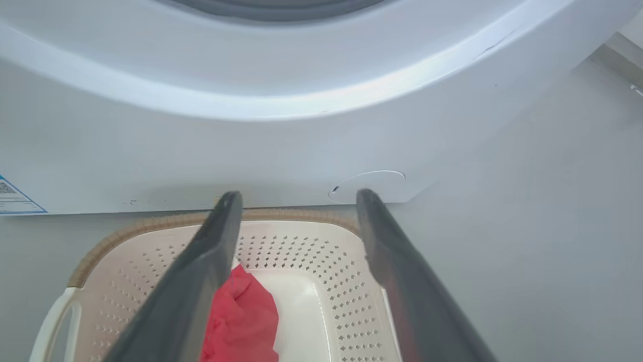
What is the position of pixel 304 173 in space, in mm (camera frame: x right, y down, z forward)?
(-22, -9, 368)

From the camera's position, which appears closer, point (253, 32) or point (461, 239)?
point (253, 32)

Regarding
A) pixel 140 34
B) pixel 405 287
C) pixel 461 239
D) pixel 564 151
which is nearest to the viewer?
pixel 405 287

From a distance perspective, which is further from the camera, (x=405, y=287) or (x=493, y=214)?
(x=493, y=214)

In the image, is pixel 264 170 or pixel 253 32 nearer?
pixel 253 32

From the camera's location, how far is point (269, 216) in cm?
31.1

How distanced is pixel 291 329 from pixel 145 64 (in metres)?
0.354

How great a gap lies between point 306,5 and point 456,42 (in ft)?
0.427

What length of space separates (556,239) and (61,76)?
81.2 centimetres

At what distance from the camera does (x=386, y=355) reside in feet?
0.991

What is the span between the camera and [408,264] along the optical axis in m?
0.077

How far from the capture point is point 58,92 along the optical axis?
0.656ft

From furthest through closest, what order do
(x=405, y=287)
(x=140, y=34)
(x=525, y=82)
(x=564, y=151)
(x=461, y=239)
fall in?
1. (x=564, y=151)
2. (x=461, y=239)
3. (x=525, y=82)
4. (x=140, y=34)
5. (x=405, y=287)

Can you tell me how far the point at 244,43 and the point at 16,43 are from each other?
0.489 feet

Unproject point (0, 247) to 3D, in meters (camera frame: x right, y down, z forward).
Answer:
(-0.420, 0.087, 0.344)

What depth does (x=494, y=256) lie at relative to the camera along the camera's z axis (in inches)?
21.68

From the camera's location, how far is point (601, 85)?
3.476ft

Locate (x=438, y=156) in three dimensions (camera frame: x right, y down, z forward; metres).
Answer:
(0.148, -0.032, 0.382)

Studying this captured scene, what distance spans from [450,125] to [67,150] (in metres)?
0.383

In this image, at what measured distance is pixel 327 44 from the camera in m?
0.233

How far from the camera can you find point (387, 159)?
0.368m

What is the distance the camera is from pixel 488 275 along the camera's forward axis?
527 millimetres

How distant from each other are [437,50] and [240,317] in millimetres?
318
